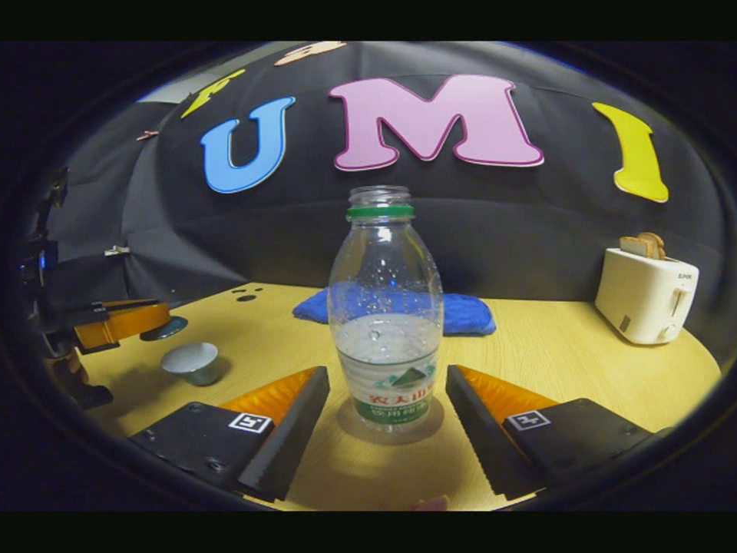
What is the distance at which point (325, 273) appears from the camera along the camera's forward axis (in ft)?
1.864

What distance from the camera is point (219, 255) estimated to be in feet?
1.914

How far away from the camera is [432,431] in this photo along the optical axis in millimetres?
146

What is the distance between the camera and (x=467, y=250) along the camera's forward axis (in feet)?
1.366

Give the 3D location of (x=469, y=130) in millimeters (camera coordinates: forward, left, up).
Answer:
(293, -168, 301)

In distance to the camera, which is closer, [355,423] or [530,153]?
[355,423]

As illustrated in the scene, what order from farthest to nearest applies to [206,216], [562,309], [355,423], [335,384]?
[206,216] → [562,309] → [335,384] → [355,423]

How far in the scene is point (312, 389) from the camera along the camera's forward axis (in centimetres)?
10.9

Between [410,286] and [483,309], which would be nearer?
[410,286]

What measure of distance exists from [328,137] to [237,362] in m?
0.480

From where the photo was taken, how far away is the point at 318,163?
42.0 cm

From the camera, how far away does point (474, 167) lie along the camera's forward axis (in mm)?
331

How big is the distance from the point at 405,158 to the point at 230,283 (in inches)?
24.37

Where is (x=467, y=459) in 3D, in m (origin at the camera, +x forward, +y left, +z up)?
(0.105, -0.072, -0.156)

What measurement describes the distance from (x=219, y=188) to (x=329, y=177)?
0.359 metres

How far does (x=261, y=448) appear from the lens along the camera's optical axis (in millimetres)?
49

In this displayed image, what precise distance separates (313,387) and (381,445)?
3.77 inches

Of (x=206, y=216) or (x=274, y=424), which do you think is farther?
(x=206, y=216)

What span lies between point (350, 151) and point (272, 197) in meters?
0.230

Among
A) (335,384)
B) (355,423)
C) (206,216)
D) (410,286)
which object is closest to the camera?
(410,286)

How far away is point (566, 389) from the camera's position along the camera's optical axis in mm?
146

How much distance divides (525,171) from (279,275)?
65.1 centimetres

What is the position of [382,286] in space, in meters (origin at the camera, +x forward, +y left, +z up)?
(0.114, -0.007, -0.005)
